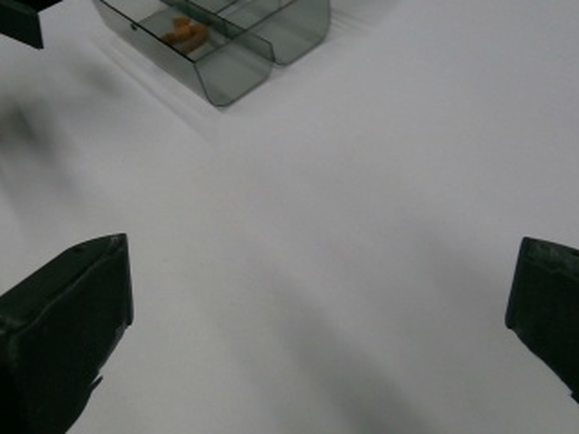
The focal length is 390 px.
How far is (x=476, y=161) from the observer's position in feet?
0.73

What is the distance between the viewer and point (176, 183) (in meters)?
0.26

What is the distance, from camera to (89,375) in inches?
2.78

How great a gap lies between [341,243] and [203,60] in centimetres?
14.9

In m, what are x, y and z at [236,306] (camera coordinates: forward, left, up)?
(0.199, 0.027, -0.045)

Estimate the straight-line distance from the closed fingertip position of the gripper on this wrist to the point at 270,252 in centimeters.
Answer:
10.3

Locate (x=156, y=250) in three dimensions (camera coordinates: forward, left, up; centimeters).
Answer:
(22.7, 7.8, -2.0)

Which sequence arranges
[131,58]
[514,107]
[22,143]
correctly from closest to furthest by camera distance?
[514,107], [22,143], [131,58]

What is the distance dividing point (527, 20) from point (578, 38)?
3.7 centimetres

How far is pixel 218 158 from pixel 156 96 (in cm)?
9.9

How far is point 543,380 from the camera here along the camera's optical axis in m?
0.16

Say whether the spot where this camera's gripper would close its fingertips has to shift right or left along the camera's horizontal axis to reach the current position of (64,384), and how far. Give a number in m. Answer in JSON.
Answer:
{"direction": "left", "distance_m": 0.043}

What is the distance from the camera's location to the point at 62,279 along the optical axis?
0.218 feet

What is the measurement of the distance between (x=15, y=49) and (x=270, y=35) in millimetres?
308

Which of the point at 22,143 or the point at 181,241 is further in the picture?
the point at 22,143

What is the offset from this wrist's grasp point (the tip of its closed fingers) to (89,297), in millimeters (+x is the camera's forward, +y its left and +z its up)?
(-43, 42, -8)

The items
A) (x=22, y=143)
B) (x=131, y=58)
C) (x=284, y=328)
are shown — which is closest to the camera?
(x=284, y=328)

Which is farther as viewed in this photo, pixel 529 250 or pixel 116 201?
pixel 116 201

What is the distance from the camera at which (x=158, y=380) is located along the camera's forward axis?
184 millimetres

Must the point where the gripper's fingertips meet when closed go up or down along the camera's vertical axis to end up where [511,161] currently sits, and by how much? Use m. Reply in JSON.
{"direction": "up", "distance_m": 0.037}

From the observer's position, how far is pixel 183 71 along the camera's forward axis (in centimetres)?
28.8

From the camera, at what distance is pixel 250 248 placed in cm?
21.7

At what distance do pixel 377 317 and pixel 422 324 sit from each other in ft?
0.07

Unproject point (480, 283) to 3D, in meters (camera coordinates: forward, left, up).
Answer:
(0.185, -0.089, -0.031)

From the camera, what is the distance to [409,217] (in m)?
0.21

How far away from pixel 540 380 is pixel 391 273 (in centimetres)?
7.2
